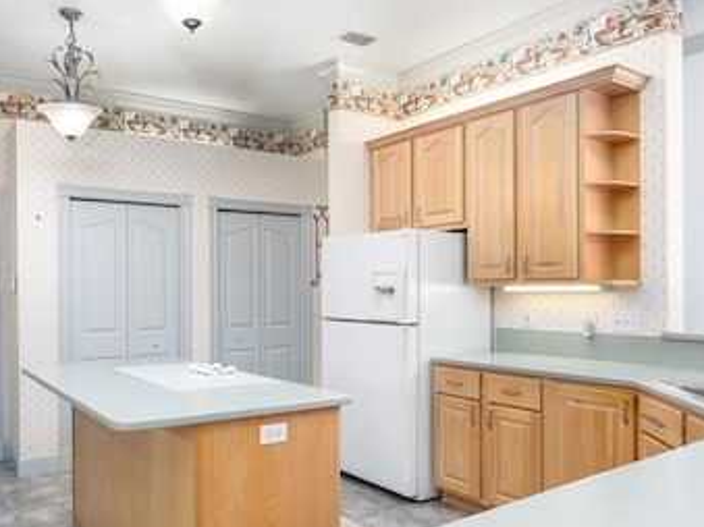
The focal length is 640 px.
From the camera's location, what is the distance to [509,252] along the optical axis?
12.4ft

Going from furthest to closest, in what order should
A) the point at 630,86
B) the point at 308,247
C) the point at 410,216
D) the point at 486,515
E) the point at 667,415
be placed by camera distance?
the point at 308,247 → the point at 410,216 → the point at 630,86 → the point at 667,415 → the point at 486,515

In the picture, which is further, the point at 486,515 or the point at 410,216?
the point at 410,216

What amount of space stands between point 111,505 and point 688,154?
156 inches

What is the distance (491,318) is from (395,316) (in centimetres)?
75

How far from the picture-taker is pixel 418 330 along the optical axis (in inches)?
148

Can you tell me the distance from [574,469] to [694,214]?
1.98m

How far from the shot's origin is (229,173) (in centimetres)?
531

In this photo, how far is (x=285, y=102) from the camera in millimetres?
5508

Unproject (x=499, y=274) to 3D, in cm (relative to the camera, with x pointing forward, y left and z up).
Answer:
(381, -82, -8)

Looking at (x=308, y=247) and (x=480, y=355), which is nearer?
(x=480, y=355)

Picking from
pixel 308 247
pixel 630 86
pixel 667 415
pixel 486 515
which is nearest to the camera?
pixel 486 515

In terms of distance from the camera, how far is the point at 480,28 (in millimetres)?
4146

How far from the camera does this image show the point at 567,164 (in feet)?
11.6

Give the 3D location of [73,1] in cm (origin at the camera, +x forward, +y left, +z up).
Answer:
(343, 154, 145)

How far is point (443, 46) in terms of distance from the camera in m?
4.41

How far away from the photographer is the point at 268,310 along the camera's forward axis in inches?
218

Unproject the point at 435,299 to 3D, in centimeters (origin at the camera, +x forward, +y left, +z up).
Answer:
(385, -47, -22)

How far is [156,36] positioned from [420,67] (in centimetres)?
186

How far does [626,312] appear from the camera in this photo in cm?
363

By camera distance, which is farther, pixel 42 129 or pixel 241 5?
pixel 42 129

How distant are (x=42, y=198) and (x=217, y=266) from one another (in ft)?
4.89

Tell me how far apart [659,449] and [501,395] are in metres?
0.86
